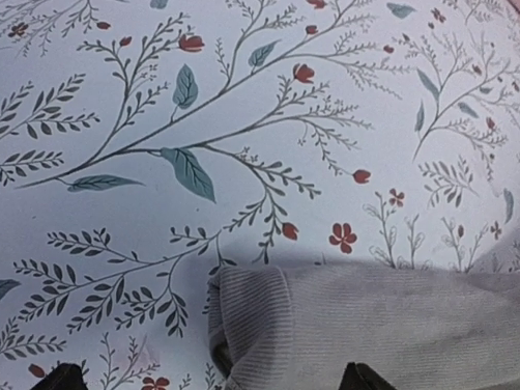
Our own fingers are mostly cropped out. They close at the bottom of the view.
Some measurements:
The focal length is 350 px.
which way to nudge the arm for the ribbed cloth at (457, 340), left or right
Right
Going 7 cm along the direction the fingers point: short of the ribbed cloth still? Reply YES or NO.
NO
